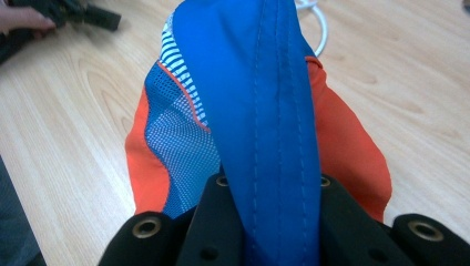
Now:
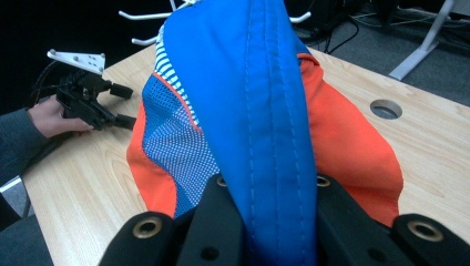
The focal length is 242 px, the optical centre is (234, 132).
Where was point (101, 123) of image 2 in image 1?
[61, 14]
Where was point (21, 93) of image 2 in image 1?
out of view
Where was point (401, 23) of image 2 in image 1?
out of view
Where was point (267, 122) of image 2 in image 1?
moved
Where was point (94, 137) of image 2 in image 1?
[63, 41]
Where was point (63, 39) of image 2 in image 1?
out of view
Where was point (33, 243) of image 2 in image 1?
[0, 171]
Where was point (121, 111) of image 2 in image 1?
[97, 6]
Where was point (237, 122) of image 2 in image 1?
moved
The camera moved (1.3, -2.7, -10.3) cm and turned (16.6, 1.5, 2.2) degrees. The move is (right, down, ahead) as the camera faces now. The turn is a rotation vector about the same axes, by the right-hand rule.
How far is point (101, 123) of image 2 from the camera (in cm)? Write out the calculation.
Match in image 1: (61, 14)
Lens distortion: small
Corrected for the turn = (61, 14) rotated by (-16.6, -1.5, -2.2) degrees = (64, 97)
Parallax in x = 64 − 101 = -37 px
Pixels from centre = 64 − 234 = -170 px
Depth = (focal length × move right − pixels from centre × move ahead) / parallax = (242 × 1.3 − (-170) × (-10.3)) / (-37) = (314.6 − 1751) / (-37) = -1436.4 / (-37) = 38.8 cm
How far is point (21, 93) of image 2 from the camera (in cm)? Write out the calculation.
Match in image 1: out of view, so can't triangulate
Estimated depth ≈ 113.8 cm
